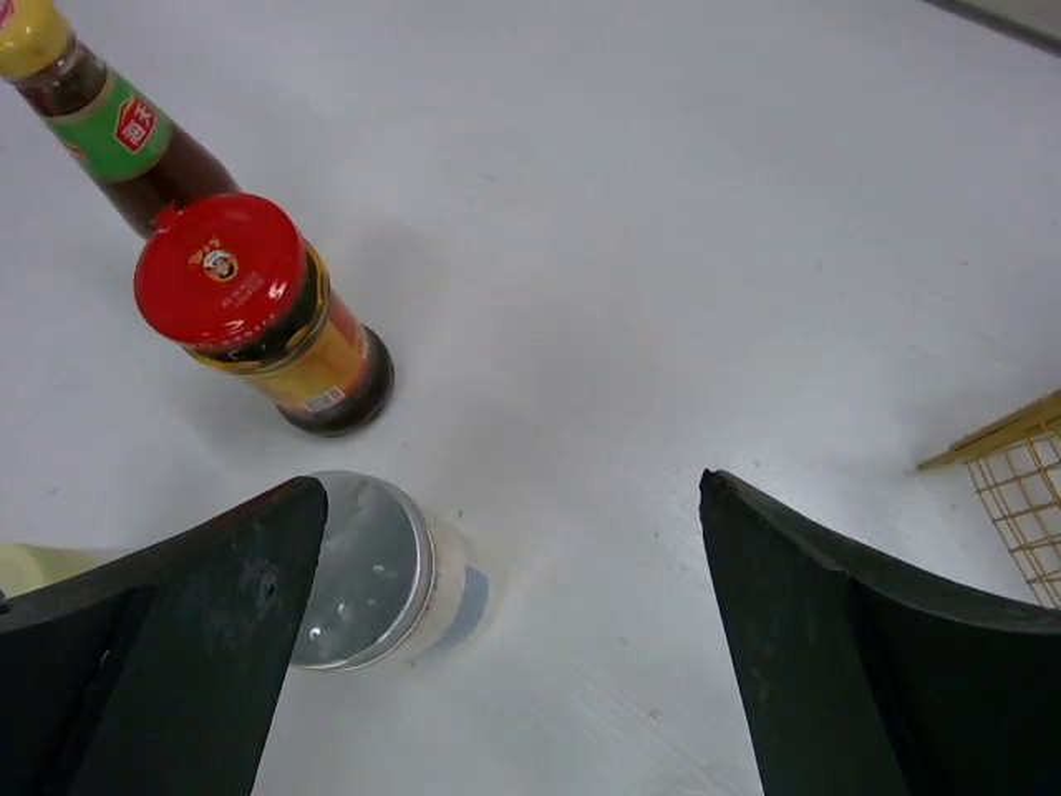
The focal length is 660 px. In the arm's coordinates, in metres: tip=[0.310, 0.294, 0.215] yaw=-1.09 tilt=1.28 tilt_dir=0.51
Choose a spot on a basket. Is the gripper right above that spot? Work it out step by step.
Basket: at (1030, 468)
Where the gripper would land: (563, 592)
Offset right in the picture ≈ 0.230 m
Offset up in the picture ≈ 0.052 m
Picture right, in the arm's axes = (cos(yaw), sin(yaw)) = (cos(-1.09), sin(-1.09)) = (0.462, -0.887)
Picture up, in the arm's axes = (-sin(yaw), cos(yaw)) = (0.887, 0.462)
Move = offset right * picture right + offset up * picture up = 0.230 * (0.462, -0.887) + 0.052 * (0.887, 0.462) = (0.152, -0.180) m
Goal = tip + move = (0.310, 0.294) + (0.152, -0.180) = (0.462, 0.114) m
Distance to move = sqrt(0.152^2 + (-0.180)^2) = 0.236 m
Lined up (within 0.02 m)? 0.236 >= 0.02, so no
